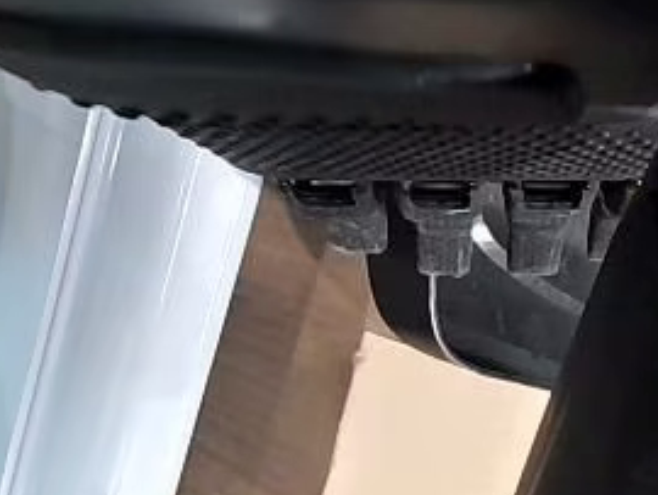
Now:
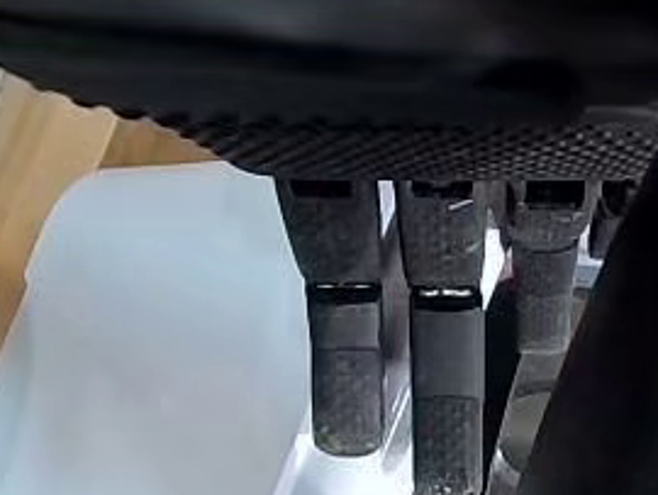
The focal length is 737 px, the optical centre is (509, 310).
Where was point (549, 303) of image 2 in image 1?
out of view
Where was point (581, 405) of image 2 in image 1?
on the gripper
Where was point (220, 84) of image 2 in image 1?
on the gripper
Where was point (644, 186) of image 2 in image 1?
on the gripper
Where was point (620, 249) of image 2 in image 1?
on the gripper
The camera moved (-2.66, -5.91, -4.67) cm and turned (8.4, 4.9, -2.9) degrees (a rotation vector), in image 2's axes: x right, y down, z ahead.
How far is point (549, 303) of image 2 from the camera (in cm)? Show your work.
Same point in image 1: out of view, so can't triangulate
Estimated depth ≈ 15.2 cm
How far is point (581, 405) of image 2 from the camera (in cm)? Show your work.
Same point in image 1: it moves with the camera, so can't triangulate
Estimated depth ≈ 7.1 cm
